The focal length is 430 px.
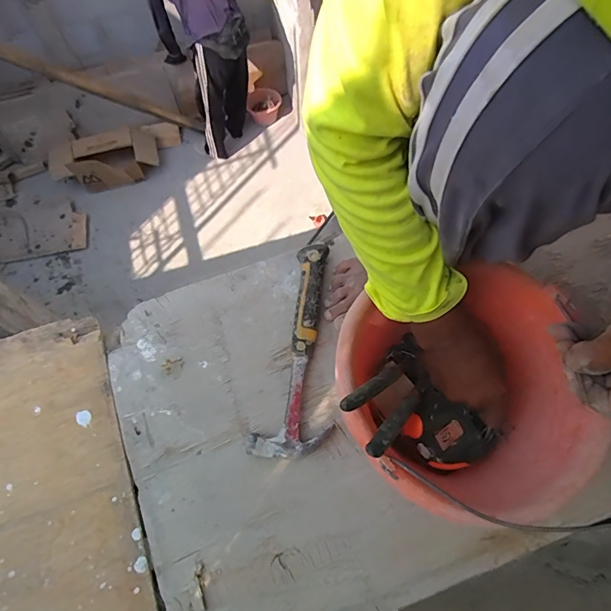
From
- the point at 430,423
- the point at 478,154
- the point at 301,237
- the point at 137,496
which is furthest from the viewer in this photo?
the point at 301,237

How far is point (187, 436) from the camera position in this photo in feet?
1.74

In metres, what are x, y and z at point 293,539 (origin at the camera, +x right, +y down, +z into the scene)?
(-0.013, 0.266, 0.487)

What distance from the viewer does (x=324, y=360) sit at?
1.842 feet

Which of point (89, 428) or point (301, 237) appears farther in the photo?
point (301, 237)

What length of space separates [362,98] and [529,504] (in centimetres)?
34.2

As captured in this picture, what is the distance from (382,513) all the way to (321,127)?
1.387ft

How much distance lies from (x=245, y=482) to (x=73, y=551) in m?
0.20

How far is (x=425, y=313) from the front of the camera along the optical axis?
39.1 cm

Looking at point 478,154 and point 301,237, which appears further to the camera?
point 301,237

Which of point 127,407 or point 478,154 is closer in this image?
point 478,154

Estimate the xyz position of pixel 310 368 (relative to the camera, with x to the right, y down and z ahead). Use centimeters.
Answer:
(0.7, 8.2, 55.2)

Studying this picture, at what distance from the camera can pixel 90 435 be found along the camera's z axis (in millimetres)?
528

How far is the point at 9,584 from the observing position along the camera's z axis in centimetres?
46.9

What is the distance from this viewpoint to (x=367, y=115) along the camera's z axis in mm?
257

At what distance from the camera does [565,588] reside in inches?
35.05

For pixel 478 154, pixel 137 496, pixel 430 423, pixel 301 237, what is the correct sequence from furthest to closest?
pixel 301 237
pixel 137 496
pixel 430 423
pixel 478 154

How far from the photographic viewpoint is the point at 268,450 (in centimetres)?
50.1

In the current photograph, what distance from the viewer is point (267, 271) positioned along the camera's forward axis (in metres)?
0.61

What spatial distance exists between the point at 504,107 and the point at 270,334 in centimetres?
43.5

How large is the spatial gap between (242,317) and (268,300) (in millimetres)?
42

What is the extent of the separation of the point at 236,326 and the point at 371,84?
1.270 ft

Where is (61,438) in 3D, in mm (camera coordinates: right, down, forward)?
(-299, 163, 526)
